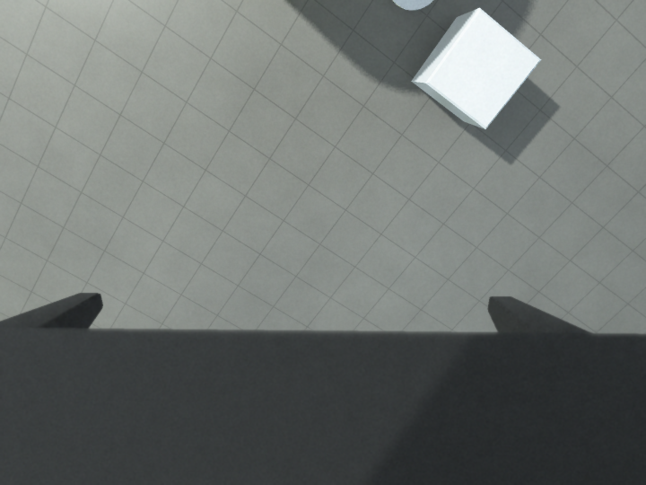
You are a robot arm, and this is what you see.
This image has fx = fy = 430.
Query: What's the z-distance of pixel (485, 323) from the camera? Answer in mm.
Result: 241mm.
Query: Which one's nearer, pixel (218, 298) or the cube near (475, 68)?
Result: The cube near (475, 68).
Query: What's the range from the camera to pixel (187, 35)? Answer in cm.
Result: 18.8cm.
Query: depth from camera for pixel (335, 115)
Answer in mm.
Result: 200mm.
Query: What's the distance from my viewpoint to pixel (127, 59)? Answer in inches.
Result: 7.5in.
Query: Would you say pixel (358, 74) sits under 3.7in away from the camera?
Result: No.
